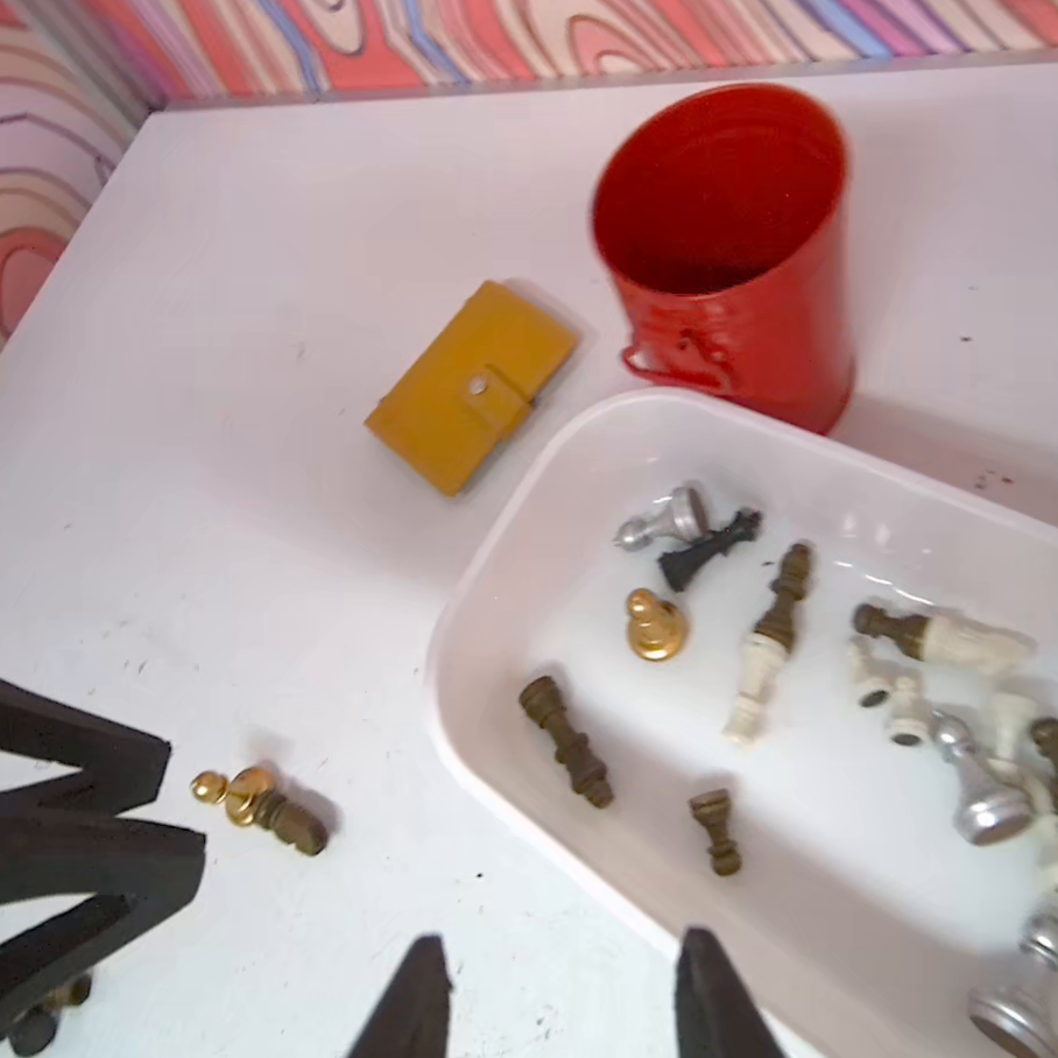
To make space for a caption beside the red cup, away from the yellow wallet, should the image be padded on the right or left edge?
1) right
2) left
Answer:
1
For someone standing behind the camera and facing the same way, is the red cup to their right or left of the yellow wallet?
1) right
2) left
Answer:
1
